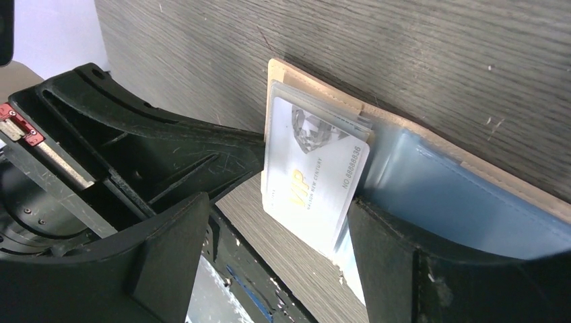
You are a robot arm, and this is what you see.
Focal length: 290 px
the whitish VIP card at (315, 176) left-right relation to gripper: Right.
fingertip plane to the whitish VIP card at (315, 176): 0.3 inches.
